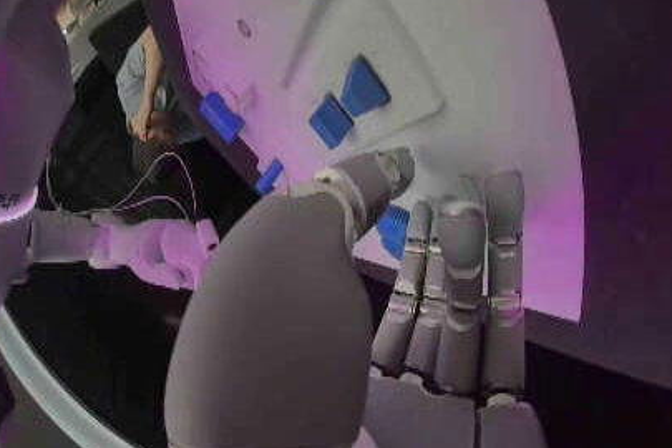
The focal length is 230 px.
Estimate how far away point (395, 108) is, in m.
0.105
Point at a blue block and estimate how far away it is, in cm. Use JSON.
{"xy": [364, 90], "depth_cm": 9.5}
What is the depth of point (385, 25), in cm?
7.6
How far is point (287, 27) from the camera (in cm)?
10.2
